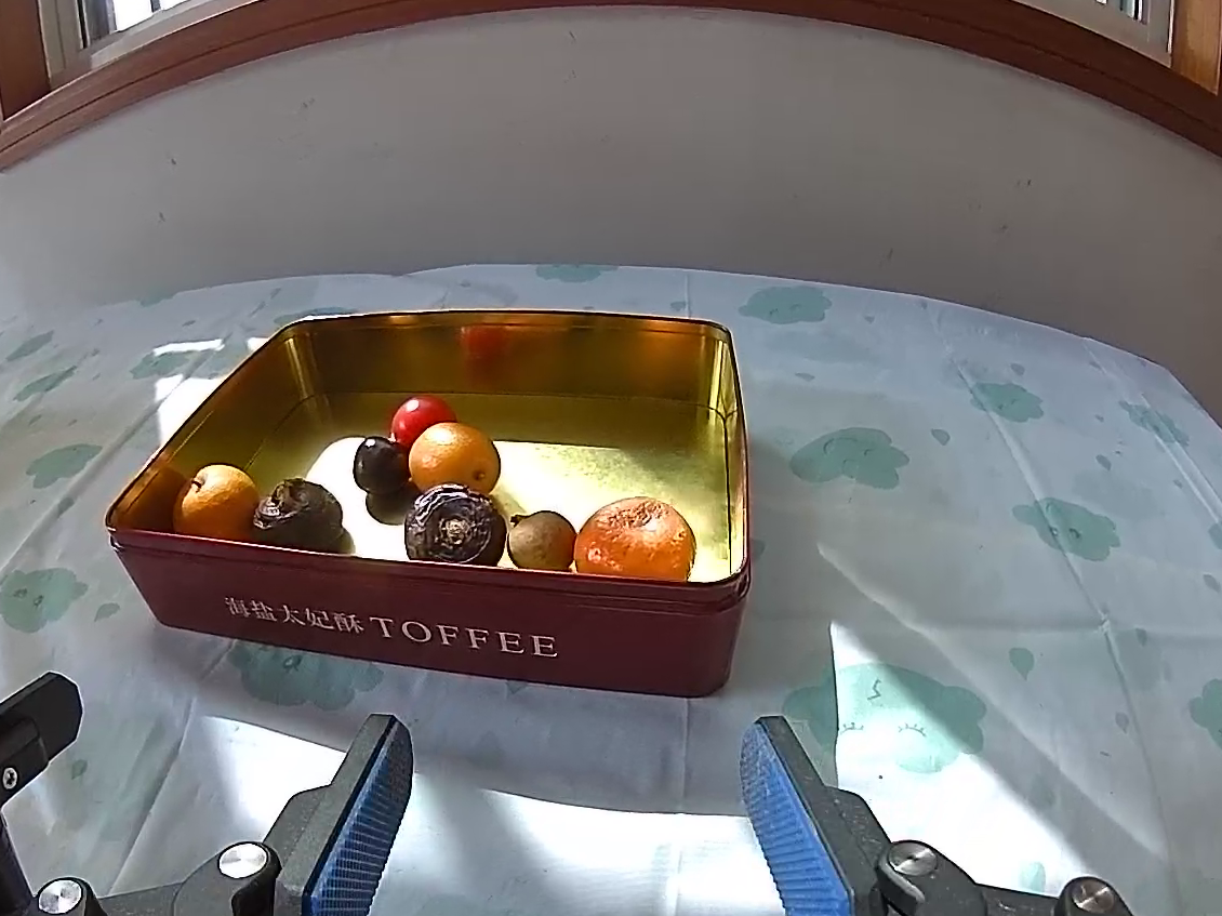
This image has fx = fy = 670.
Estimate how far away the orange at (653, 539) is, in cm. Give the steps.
Physical span ≈ 4.1 cm
Opposite edges: (577, 532), (697, 543)
Span in pixels = √((697 - 577)² + (543 - 532)²) = 121 px
Depth = focal length × physical span / span in pixels = 670 × 4.1 / 121 = 22.7 cm
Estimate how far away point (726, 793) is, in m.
0.185
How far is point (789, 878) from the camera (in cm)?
8.7
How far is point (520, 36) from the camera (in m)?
0.454
